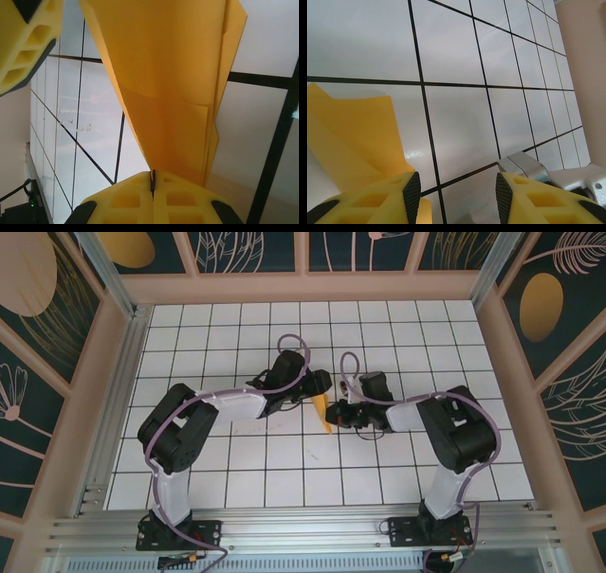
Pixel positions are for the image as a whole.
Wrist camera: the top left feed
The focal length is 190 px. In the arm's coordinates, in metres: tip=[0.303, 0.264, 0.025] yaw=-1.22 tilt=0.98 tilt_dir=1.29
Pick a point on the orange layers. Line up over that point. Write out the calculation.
Orange layers: at (173, 93)
Where the gripper would land: (174, 176)
Offset right in the image ≈ 0.012 m
Offset up in the image ≈ 0.044 m
Image right, in the arm's axes = (cos(yaw), sin(yaw)) = (cos(-1.22), sin(-1.22)) = (0.344, -0.939)
Image up, in the arm's axes = (-sin(yaw), cos(yaw)) = (0.939, 0.344)
Move = offset right × image right + offset up × image up = 0.012 × (0.344, -0.939) + 0.044 × (0.939, 0.344) = (0.045, 0.004) m
Goal = tip + move = (0.303, 0.264) + (0.045, 0.004) = (0.348, 0.268) m
Distance to move = √(0.045² + 0.004²) = 0.045 m
Already lined up (within 0.02 m)? 0.045 ≥ 0.02, so no
